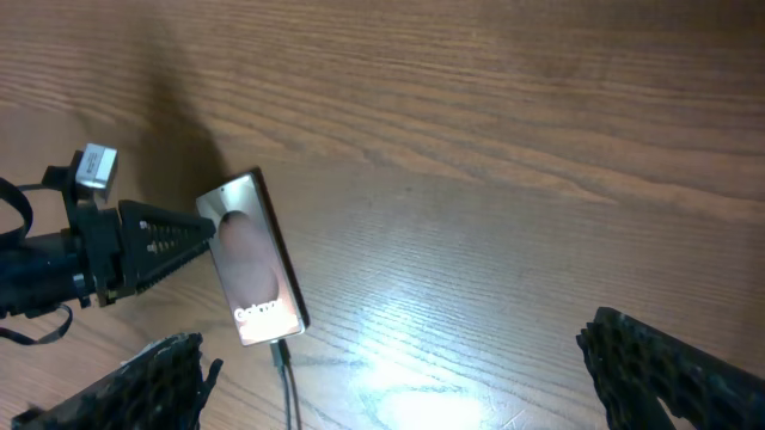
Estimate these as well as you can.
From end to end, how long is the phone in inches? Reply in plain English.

Around 6.2 in, longest side.

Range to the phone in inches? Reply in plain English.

That's 14.9 in.

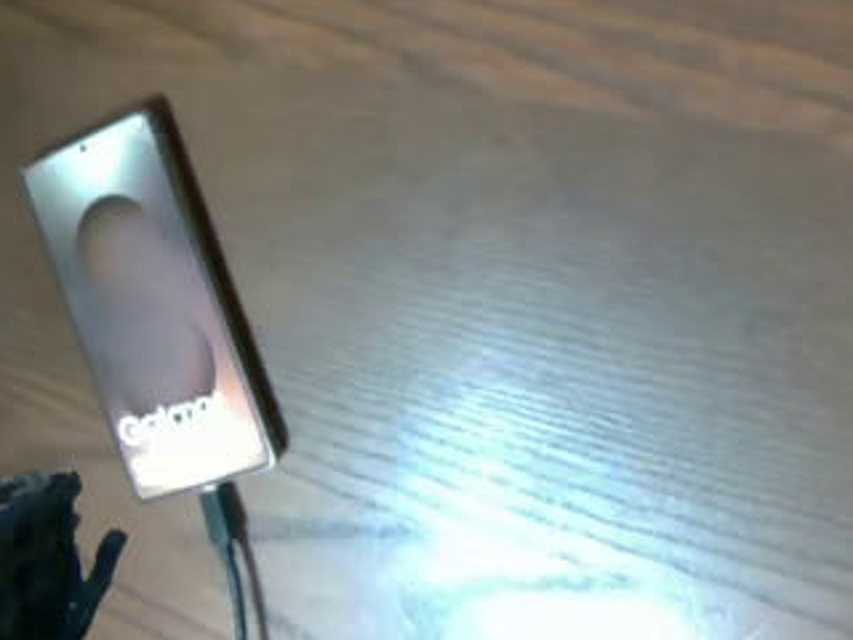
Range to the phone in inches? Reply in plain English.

That's 14.8 in.

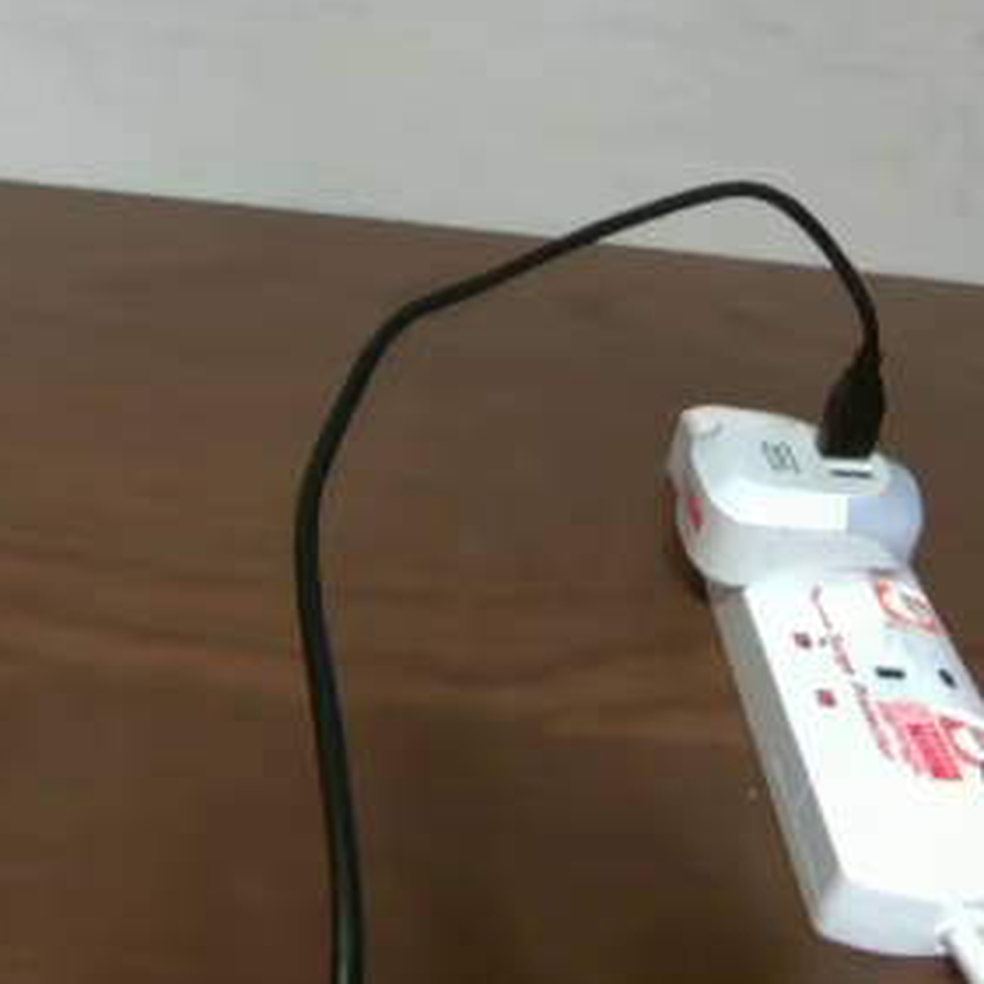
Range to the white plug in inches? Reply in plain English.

That's 13.5 in.

